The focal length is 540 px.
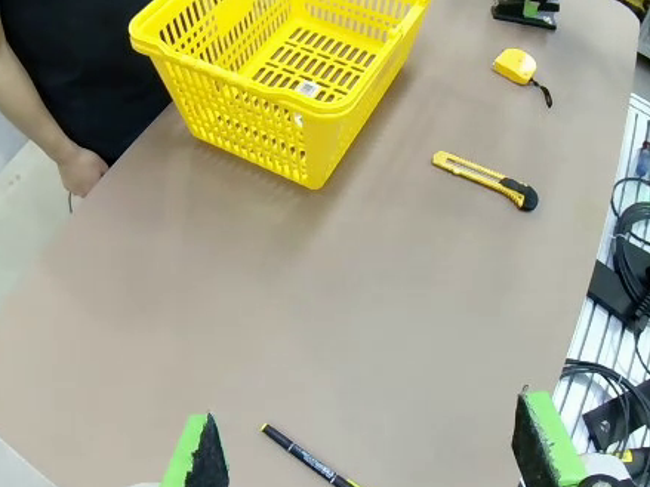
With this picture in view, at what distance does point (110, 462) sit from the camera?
1.577 feet

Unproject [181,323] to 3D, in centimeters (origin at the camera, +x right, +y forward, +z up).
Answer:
(-15.3, 55.5, -8.5)

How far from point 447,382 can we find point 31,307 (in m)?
0.471

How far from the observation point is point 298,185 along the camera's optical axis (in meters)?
0.645

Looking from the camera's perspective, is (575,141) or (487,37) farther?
(487,37)

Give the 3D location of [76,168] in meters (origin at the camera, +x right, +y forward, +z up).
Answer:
(-0.399, 0.795, 0.122)

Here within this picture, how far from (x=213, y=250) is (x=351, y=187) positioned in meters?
0.182

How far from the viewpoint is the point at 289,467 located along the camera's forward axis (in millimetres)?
491

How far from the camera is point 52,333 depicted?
541 mm

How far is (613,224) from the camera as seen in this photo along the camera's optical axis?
0.817 m

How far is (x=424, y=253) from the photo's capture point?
1.996 feet

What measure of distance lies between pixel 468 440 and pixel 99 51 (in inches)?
27.00

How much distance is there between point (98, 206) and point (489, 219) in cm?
47.9

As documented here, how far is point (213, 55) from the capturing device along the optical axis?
0.646 meters

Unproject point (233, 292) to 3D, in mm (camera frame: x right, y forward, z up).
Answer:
(-100, 576, -53)

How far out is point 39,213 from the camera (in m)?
1.624

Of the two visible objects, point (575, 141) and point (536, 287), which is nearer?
point (536, 287)

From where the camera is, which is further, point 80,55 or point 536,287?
point 80,55

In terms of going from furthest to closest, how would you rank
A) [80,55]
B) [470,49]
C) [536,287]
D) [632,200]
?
[632,200]
[470,49]
[80,55]
[536,287]

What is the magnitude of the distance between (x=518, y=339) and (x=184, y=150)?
0.466 m

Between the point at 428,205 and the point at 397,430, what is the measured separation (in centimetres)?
27.2

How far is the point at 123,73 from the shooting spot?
74.0 centimetres

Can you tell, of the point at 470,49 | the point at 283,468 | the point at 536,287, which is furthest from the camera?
the point at 470,49
